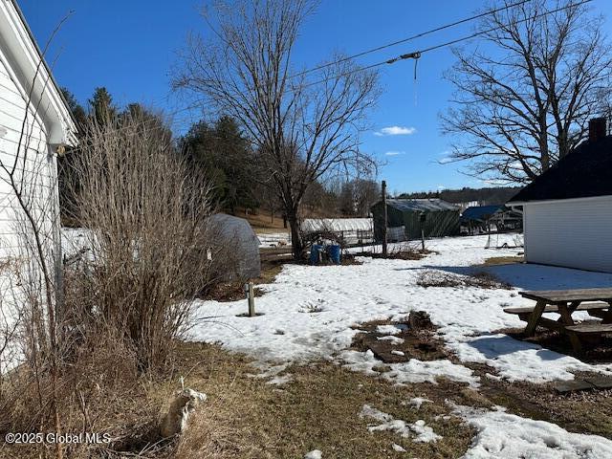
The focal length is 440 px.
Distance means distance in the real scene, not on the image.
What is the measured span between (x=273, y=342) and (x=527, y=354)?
11.9 feet

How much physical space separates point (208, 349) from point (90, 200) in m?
3.14

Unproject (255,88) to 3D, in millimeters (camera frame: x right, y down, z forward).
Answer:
(-2356, -6619, 20422)

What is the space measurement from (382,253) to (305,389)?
17292 millimetres

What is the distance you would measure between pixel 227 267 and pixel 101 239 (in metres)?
8.25

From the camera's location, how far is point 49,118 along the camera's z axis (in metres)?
6.00

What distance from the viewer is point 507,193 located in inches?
3063

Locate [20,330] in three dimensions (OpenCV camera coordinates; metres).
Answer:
(-2.06, 0.73, 3.14)

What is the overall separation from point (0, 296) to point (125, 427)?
1.60 meters

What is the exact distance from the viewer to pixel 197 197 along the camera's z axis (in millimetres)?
6230

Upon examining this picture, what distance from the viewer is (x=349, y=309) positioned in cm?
936

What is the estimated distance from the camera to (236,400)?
4.48 meters

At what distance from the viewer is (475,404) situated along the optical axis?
4309 mm

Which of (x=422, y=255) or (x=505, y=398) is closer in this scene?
(x=505, y=398)

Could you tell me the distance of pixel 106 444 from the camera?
3113 mm

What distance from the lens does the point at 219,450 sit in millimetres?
3420

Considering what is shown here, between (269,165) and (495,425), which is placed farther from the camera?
(269,165)

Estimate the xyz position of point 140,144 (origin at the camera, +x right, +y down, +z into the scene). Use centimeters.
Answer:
(-188, -96, 493)

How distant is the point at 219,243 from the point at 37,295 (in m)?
8.91

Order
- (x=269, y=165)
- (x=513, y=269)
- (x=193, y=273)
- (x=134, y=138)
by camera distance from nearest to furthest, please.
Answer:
(x=134, y=138)
(x=193, y=273)
(x=513, y=269)
(x=269, y=165)

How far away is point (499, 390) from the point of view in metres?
4.69

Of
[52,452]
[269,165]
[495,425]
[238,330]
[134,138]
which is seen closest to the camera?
[52,452]
